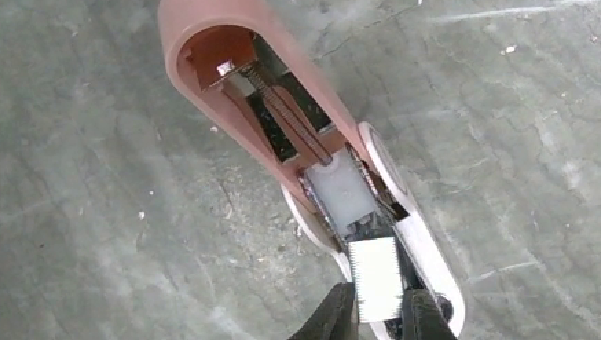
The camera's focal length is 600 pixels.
I need the actual distance from the spot at (410, 170) to the spot at (200, 218), not the on-screen one. (Unit: meters)
Answer:
0.067 m
How much further from the camera does the spot at (274, 220) appear to be than the spot at (594, 194), in meters?
Answer:
0.029 m
the depth at the spot at (410, 170), in meters?
Answer:
0.173 m
How far off is the spot at (594, 194) from the spot at (520, 247), in meters?
Answer:
0.025 m
distance camera the spot at (520, 247)
(Unit: meters)
Answer:
0.162 m
